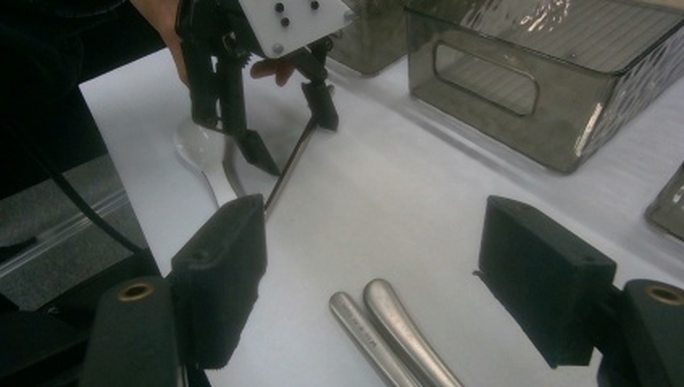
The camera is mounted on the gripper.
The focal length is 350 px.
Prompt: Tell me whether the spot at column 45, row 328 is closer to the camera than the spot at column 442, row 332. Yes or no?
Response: No

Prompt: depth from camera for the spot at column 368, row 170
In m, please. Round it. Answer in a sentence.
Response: The spot at column 368, row 170 appears at a camera distance of 0.27 m.

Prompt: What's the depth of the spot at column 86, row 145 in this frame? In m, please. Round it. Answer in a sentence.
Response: Along the camera's viewing axis, the spot at column 86, row 145 is 1.21 m out.

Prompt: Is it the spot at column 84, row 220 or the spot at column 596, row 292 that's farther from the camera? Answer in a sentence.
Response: In terms of distance to the camera, between the spot at column 84, row 220 and the spot at column 596, row 292 the larger belongs to the spot at column 84, row 220.

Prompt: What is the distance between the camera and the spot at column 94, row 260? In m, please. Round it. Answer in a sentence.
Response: Looking through the camera, the spot at column 94, row 260 is about 1.06 m away.

